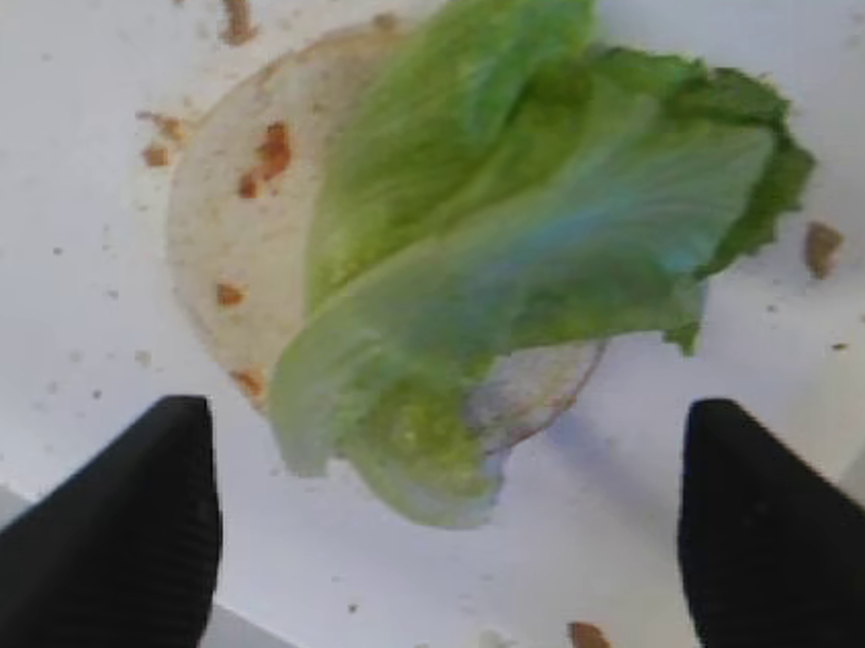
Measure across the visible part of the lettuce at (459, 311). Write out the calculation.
Real span: about 10.0 cm
Endpoints: (348, 459), (652, 55)
Span in pixels = sqrt((652 - 348)^2 + (459 - 55)^2) = 506 px
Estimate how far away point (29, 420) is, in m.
0.23
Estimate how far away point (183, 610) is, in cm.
10.7
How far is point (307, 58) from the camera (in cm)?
19.1
